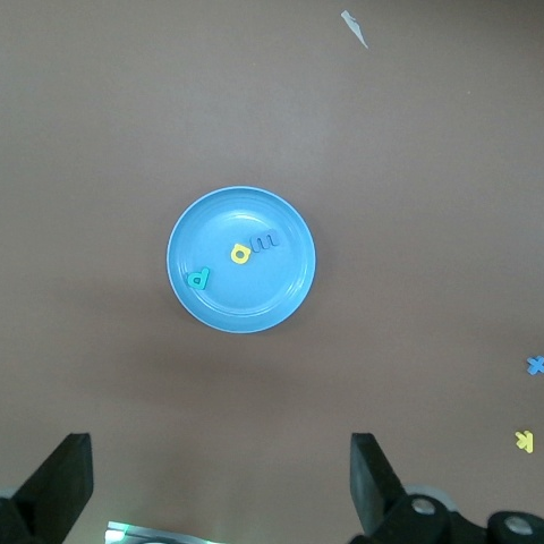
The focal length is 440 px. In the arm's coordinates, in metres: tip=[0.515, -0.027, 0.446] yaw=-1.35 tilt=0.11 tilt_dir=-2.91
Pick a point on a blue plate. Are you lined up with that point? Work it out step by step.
Blue plate: pixel (258, 302)
Where the gripper would land: (242, 258)
Error right in the picture: about 0.021 m
Error up in the picture: about -0.061 m
Picture right, in the arm's axes = (cos(yaw), sin(yaw)) = (cos(-1.35), sin(-1.35)) = (0.219, -0.976)
Picture up, in the arm's axes = (-sin(yaw), cos(yaw)) = (0.976, 0.219)
Move = error right * picture right + error up * picture up = 0.021 * (0.219, -0.976) + (-0.061) * (0.976, 0.219) = (-0.055, -0.034) m
Goal = tip + move = (0.515, -0.027) + (-0.055, -0.034) = (0.460, -0.061) m
Distance to move = sqrt((-0.055)^2 + (-0.034)^2) = 0.065 m
Lined up (within 0.02 m)? 0.065 >= 0.02, so no
